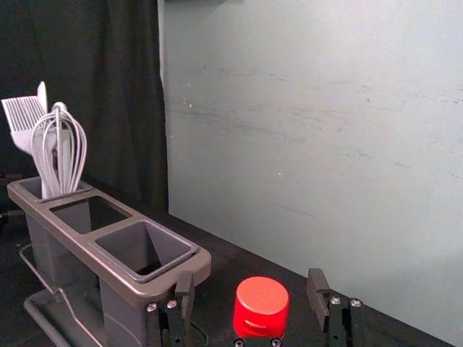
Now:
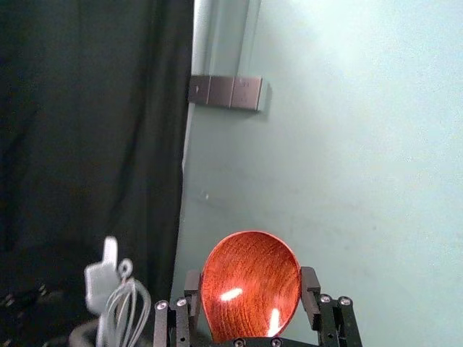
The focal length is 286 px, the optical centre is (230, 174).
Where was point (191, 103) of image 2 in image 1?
[160, 0]
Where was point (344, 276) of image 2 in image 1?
[337, 161]
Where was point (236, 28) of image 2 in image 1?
out of view
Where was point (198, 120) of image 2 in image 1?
[170, 22]
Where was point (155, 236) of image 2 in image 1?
[143, 156]
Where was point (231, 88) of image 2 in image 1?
out of view
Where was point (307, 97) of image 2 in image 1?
out of view
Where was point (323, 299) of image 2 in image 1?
on the gripper
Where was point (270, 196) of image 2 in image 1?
[254, 90]
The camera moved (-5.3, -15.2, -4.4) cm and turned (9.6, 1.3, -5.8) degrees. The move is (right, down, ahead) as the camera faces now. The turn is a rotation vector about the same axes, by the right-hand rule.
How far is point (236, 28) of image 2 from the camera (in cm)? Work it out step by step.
Same point in image 1: out of view, so can't triangulate
Estimated depth ≈ 83.9 cm
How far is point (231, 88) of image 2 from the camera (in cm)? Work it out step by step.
Same point in image 1: out of view, so can't triangulate
Estimated depth ≈ 81.6 cm
